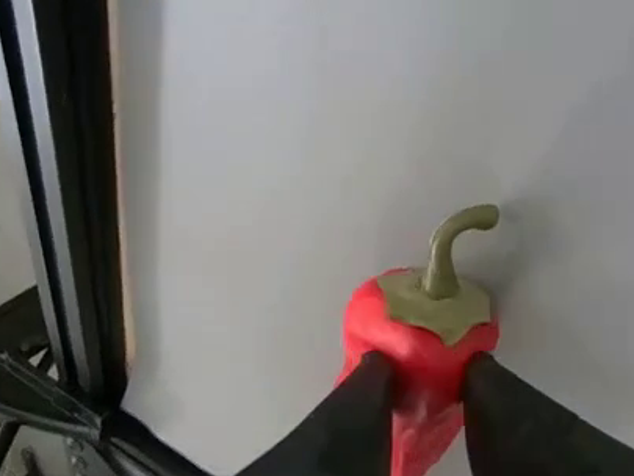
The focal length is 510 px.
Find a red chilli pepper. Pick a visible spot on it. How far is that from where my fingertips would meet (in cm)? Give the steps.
Where the fingertips would meet: at (428, 375), depth ~ 11.0 cm
Red chilli pepper: at (420, 318), depth ~ 9.5 cm
Ahead = object depth - fingertip depth = 9.5 - 11.0 = -1.5 cm
Right of the fingertips ~ -0.3 cm
Down from the fingertips ~ -1.3 cm
Total distance = sqrt(ahead**2 + right**2 + down**2) = sqrt((-1.5)**2 + (-0.3)**2 + (-1.3)**2) = 2.0 cm
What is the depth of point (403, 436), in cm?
10.2
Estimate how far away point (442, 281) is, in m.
0.093
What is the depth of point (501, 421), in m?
0.081
